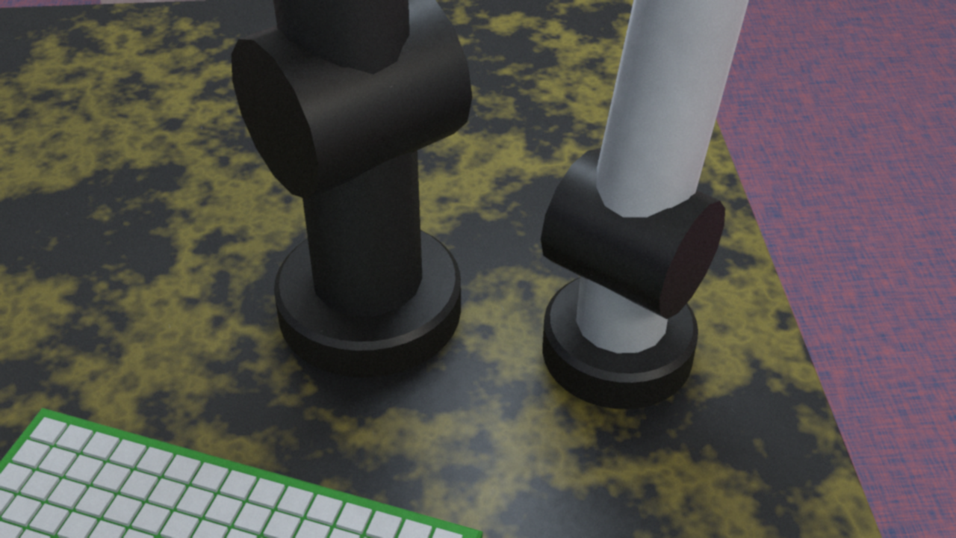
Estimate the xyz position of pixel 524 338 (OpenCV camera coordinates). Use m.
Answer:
(0.033, 0.049, 0.802)

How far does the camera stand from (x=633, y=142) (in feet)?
2.138

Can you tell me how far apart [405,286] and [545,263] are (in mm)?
136

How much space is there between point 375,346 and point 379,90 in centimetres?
18.8

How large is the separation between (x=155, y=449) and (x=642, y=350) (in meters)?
0.317

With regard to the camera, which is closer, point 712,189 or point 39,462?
point 39,462

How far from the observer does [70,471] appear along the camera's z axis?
69.6cm

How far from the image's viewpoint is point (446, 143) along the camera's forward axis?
3.172 ft

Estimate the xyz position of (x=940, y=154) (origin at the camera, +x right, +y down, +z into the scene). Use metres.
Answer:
(0.802, -0.199, 1.968)

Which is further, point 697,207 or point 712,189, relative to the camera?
point 712,189

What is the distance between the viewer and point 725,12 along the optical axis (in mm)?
606

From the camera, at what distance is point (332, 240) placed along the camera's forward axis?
726 millimetres

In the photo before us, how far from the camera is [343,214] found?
27.83 inches

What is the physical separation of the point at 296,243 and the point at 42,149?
25.5 cm

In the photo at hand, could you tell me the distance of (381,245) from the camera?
2.391 ft

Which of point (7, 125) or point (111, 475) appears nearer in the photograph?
point (111, 475)

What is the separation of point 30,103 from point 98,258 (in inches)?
8.99

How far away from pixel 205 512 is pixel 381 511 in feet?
0.345

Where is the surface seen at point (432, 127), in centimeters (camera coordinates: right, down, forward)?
(-2.7, -8.5, 68.1)

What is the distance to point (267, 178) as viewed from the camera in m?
0.932

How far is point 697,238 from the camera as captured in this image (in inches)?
26.90
